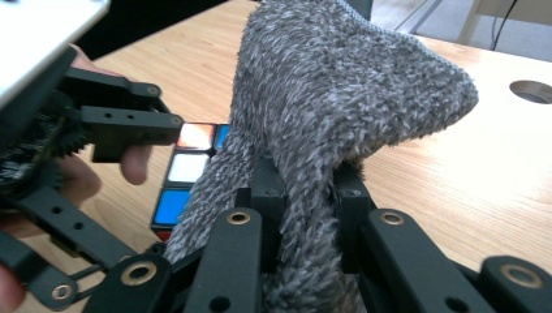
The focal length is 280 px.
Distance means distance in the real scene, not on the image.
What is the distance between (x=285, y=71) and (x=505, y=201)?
9.38 inches

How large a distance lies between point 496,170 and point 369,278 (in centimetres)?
25.3

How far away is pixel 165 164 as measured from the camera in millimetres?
279

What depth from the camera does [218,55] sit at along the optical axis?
43.2cm

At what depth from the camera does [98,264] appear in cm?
12.1

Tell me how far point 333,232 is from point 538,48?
5.423 feet

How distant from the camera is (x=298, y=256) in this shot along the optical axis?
7.5cm

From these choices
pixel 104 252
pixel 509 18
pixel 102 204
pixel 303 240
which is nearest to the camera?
pixel 303 240

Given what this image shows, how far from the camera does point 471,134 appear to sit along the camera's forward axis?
0.928ft

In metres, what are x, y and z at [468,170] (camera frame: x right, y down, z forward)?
(0.173, 0.012, 0.252)

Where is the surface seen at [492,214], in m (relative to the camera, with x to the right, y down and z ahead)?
(0.171, 0.046, 0.221)

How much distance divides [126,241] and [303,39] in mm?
209

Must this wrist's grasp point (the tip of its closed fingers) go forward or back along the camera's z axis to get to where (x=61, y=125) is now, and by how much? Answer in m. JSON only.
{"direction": "forward", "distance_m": 0.021}

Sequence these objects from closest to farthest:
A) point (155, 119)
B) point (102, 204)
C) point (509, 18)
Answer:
point (155, 119)
point (102, 204)
point (509, 18)

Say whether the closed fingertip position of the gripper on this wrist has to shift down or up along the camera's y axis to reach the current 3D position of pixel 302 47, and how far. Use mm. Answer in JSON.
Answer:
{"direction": "up", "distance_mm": 43}

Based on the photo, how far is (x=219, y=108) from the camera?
33.8 cm

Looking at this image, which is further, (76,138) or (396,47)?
(76,138)

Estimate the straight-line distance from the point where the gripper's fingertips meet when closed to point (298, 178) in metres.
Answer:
0.033

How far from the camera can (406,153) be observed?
27.1 cm

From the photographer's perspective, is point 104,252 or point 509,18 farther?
point 509,18

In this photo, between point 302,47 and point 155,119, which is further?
point 155,119

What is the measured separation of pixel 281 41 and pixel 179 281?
0.082 meters

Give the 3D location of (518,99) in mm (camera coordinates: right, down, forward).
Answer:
(276, -64, 318)

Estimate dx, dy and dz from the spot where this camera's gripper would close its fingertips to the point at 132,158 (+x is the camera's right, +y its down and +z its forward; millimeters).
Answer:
(-94, -5, 55)

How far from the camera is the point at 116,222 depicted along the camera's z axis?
9.31 inches

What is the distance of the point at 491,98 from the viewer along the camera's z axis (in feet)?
1.056
